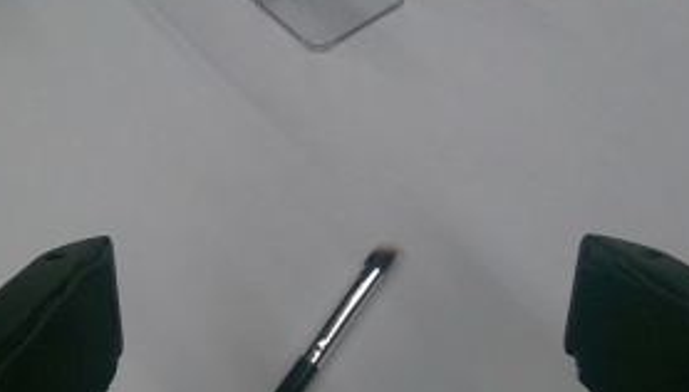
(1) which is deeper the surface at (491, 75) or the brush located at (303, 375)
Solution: The surface at (491, 75).
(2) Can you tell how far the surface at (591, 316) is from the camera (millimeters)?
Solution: 91 millimeters.
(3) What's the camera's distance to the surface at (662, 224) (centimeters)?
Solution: 21.6 centimeters.
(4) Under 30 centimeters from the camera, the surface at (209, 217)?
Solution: Yes.
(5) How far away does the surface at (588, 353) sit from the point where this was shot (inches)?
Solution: 3.6 inches.
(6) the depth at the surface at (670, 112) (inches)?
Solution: 9.7 inches.
